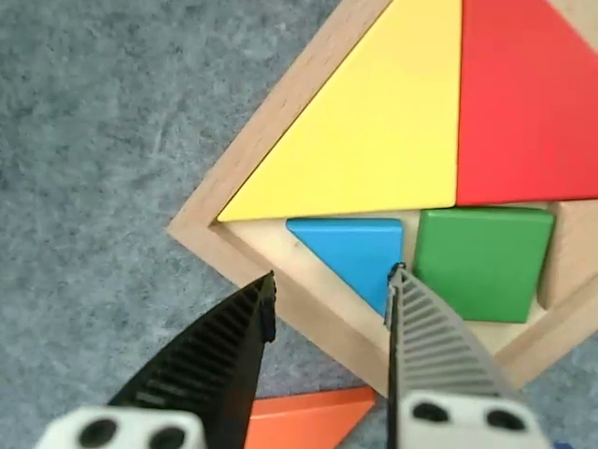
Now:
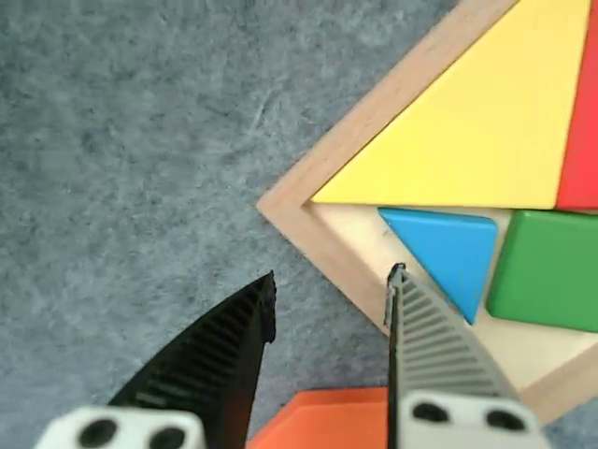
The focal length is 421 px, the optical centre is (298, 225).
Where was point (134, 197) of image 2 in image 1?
[52, 230]
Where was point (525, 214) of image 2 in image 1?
[428, 213]
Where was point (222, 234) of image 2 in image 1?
[144, 257]
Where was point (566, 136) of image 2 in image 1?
[457, 132]
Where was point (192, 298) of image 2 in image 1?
[125, 322]
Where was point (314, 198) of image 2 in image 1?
[220, 217]
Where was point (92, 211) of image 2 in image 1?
[16, 247]
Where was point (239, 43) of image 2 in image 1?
[129, 68]
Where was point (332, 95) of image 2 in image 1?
[228, 112]
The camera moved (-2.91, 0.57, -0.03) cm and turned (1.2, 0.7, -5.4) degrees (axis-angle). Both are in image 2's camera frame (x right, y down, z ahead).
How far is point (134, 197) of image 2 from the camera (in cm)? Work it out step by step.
Match in image 1: (52, 230)
Lens distortion: small
With the camera's turn undone = (52, 230) rotated by (-1.2, -0.7, 5.4) degrees = (45, 215)
Parallax in x = 45 - 134 = -89 px
Pixels from centre = 45 - 298 = -253 px
Depth = (focal length · move right - pixels from centre · move ahead) / parallax = (421 · (-2.91) - (-253) · (-0.03)) / (-89) = (-1225.11 - 7.59) / (-89) = -1232.7 / (-89) = 13.9 cm
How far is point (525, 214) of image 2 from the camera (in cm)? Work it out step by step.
Match in image 1: (428, 213)
Lens distortion: small
With the camera's turn undone = (428, 213) rotated by (-1.2, -0.7, 5.4) degrees = (423, 234)
Parallax in x = 423 - 525 = -102 px
Pixels from centre = 423 - 298 = 125 px
Depth = (focal length · move right - pixels from centre · move ahead) / parallax = (421 · (-2.91) - 125 · (-0.03)) / (-102) = (-1225.11 - (-3.75)) / (-102) = -1221.36 / (-102) = 12.0 cm
